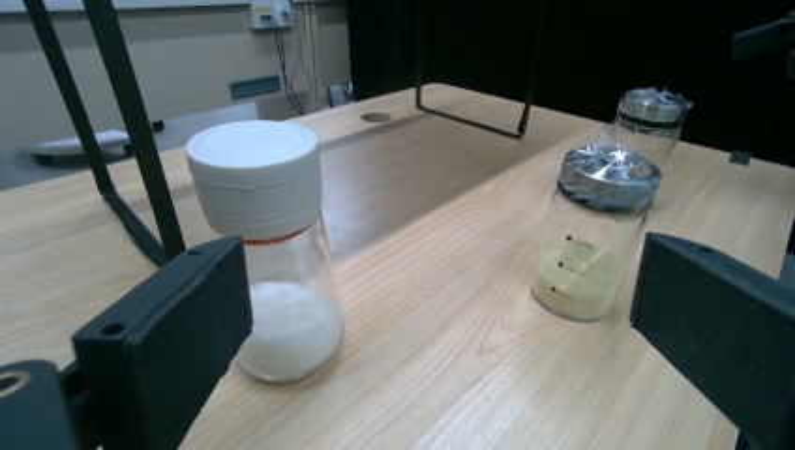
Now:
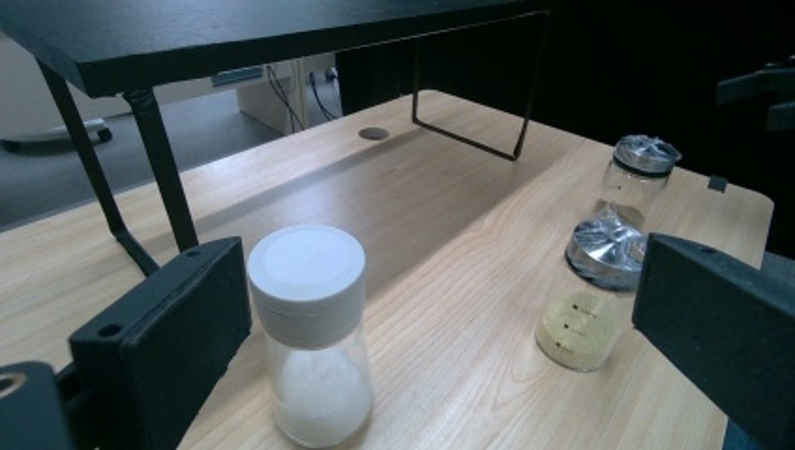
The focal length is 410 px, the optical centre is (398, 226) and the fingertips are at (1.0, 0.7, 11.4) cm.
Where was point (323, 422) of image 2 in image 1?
[281, 348]
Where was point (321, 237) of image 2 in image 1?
[272, 124]
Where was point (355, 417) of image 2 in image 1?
[320, 350]
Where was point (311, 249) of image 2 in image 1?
[257, 131]
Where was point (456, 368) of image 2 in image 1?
[440, 315]
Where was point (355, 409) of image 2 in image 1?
[320, 342]
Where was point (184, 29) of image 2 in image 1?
out of view
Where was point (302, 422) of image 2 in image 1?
[257, 346]
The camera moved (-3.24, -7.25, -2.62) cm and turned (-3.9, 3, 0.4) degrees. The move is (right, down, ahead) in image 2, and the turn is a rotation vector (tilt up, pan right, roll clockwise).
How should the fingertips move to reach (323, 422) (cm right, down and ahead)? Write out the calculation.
Match in image 1: (281, 348)
Lens distortion: small
With the camera's turn undone = (281, 348) rotated by (3.9, -3, -0.4) degrees = (260, 321)
Parallax in y = 321 − 422 = -101 px
Pixels from centre = 321 − 226 = 95 px
Depth = (focal length × move down − pixels from centre × move ahead) ÷ parallax = (410 × (-7.25) − 95 × (-2.62)) ÷ (-101) = (-2972.5 − (-248.9)) ÷ (-101) = -2723.6 ÷ (-101) = 27.0 cm
Right of the camera = (x − centre x) × depth ÷ focal length = (323 − 398) × 27.0 ÷ 410 = -4.9 cm
Down from the camera = (y − centre y) × depth ÷ focal length = (422 − 226) × 27.0 ÷ 410 = 12.9 cm
Offset = (right, down, depth) − fingertips = (-4.9, 12.9, 27.0) − (1.0, 0.7, 11.4) = (-5.9, 12.2, 15.6) cm
Is that point where the fingertips would close? no
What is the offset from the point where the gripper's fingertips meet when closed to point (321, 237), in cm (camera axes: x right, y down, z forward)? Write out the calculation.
Match in image 1: (272, 124)
Lens distortion: small
With the camera's turn undone = (272, 124) rotated by (3.9, -3, -0.4) degrees = (244, 93)
Parallax in y = 93 − 237 = -144 px
Pixels from centre = 93 − 226 = -133 px
Depth = (focal length × move down − pixels from centre × move ahead) ÷ parallax = (410 × (-7.25) − (-133) × (-2.62)) ÷ (-144) = (-2972.5 − 348.46) ÷ (-144) = -3320.96 ÷ (-144) = 23.1 cm
Right of the camera = (x − centre x) × depth ÷ focal length = (321 − 398) × 23.1 ÷ 410 = -4.3 cm
Down from the camera = (y − centre y) × depth ÷ focal length = (237 − 226) × 23.1 ÷ 410 = 0.6 cm
Offset = (right, down, depth) − fingertips = (-4.3, 0.6, 23.1) − (1.0, 0.7, 11.4) = (-5.3, -0.1, 11.7) cm
Is that point where the fingertips would close? no
